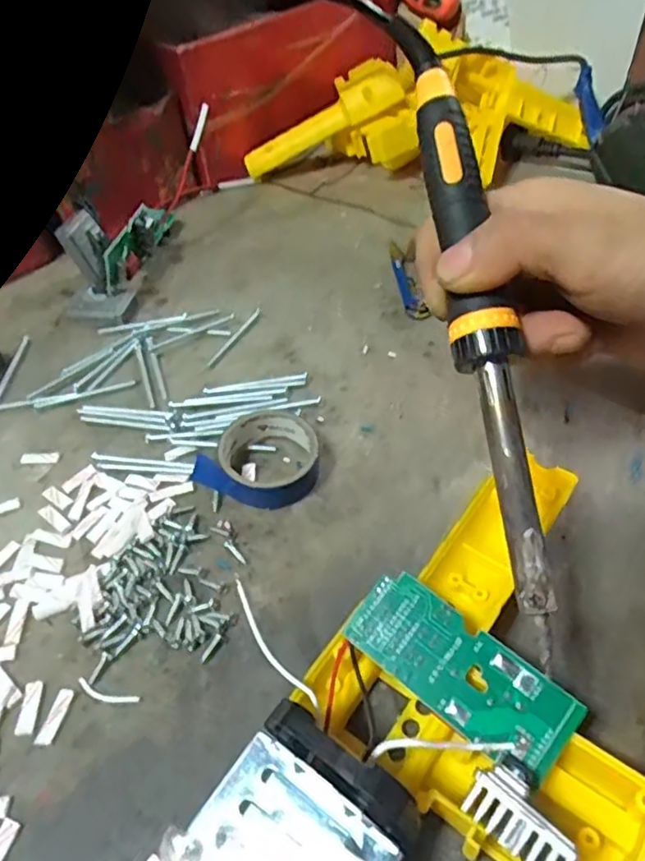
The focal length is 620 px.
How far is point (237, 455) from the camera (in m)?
0.31
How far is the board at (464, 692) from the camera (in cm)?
22.2
